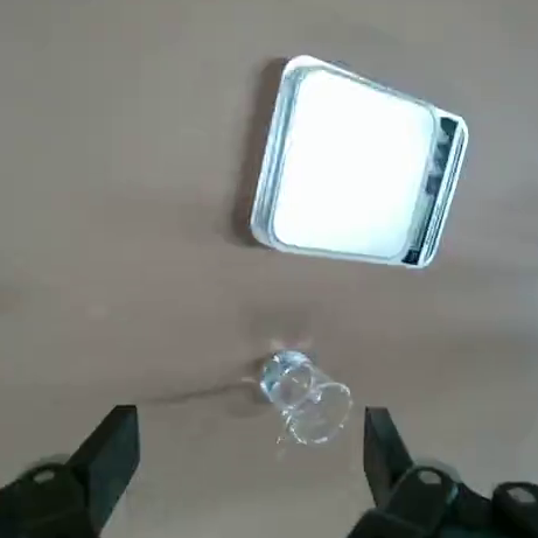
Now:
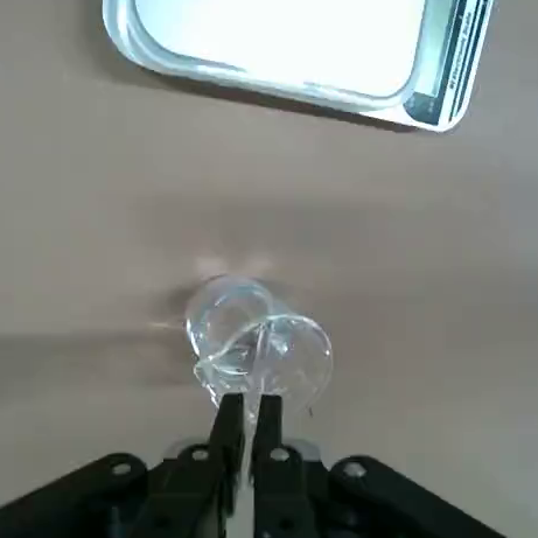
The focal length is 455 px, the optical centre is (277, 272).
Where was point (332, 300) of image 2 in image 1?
[344, 365]
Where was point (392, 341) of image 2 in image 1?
[379, 391]
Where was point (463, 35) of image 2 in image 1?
[434, 217]
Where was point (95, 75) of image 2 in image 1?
[232, 241]
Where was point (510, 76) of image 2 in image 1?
[461, 229]
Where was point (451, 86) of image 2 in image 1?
[426, 244]
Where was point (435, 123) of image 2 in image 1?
[416, 263]
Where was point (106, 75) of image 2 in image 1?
[238, 241]
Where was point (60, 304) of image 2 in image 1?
[194, 366]
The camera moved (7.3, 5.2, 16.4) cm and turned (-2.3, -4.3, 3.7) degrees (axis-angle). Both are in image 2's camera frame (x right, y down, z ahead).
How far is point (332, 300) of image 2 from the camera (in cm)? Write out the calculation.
In image 1: (344, 365)
Lens distortion: small
Corrected for the turn = (344, 365) rotated by (2.3, 4.3, -3.7) degrees = (384, 342)
Parallax in x = 384 - 332 = 52 px
Pixels from centre = 384 - 277 = 107 px
Depth = (focal length × move right - pixels from centre × move ahead) / parallax = (455 × 7.3 - 107 × 16.4) / 52 = (3321.5 - 1754.8) / 52 = 1566.7 / 52 = 30.1 cm
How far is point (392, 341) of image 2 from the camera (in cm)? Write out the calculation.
In image 1: (379, 391)
Lens distortion: small
Corrected for the turn = (379, 391) rotated by (2.3, 4.3, -3.7) degrees = (421, 366)
Parallax in x = 421 - 392 = 29 px
Pixels from centre = 421 - 277 = 144 px
Depth = (focal length × move right - pixels from centre × move ahead) / parallax = (455 × 7.3 - 144 × 16.4) / 29 = (3321.5 - 2361.6) / 29 = 959.9 / 29 = 33.1 cm
